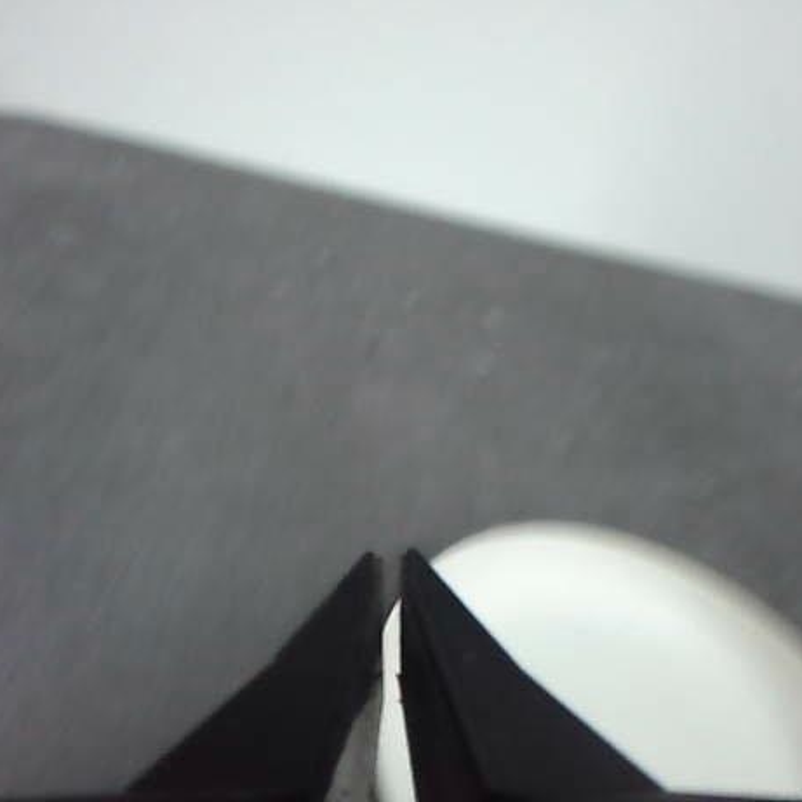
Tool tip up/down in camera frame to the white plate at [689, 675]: down
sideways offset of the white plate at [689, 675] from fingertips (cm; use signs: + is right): +13
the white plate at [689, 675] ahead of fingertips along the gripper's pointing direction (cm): 17
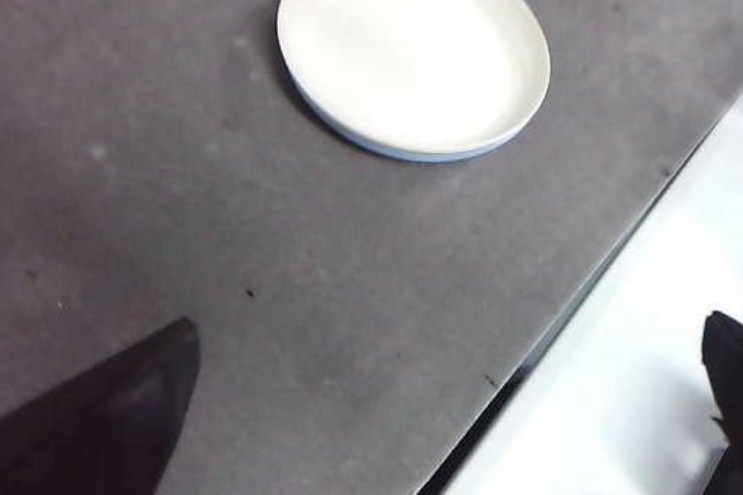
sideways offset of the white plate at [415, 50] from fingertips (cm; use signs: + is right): -3
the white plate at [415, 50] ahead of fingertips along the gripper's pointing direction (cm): 42
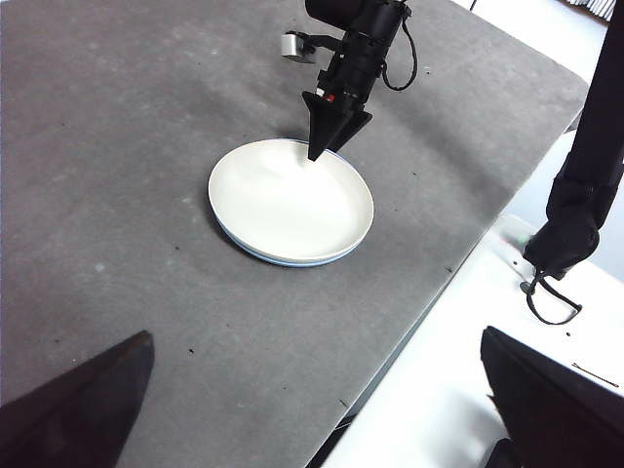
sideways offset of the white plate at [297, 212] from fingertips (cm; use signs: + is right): -3
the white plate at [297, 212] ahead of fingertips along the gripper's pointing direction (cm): 42
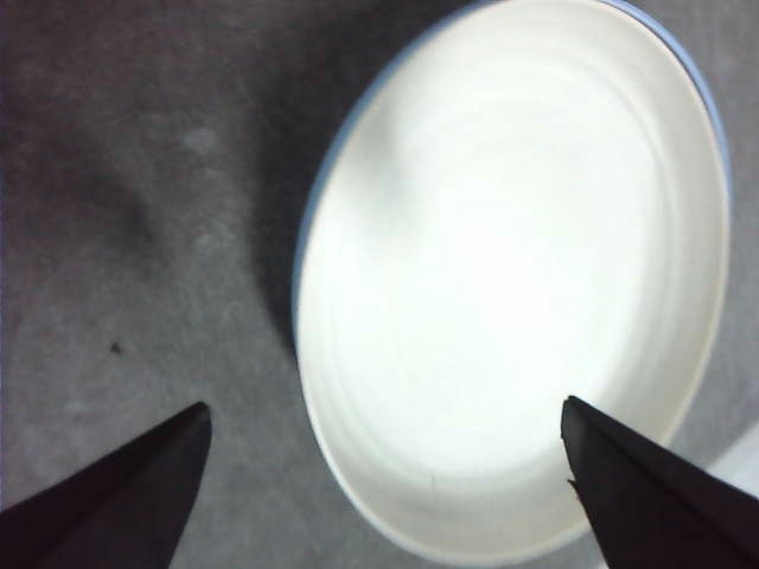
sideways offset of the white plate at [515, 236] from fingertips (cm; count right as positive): +5
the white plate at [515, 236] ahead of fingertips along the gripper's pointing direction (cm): 10
